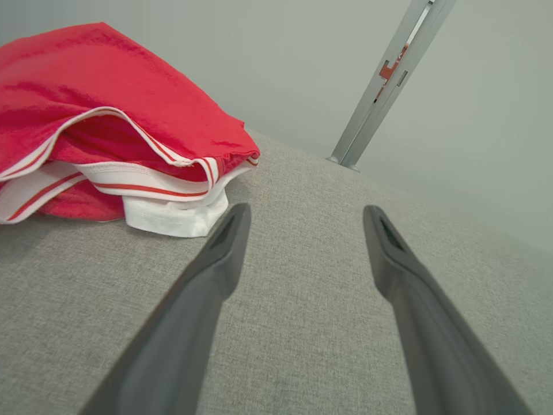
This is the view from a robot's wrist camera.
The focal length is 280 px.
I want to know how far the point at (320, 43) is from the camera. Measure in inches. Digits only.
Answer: 23.3
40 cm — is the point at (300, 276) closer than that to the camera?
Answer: yes
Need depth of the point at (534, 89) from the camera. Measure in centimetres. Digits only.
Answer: 57.3
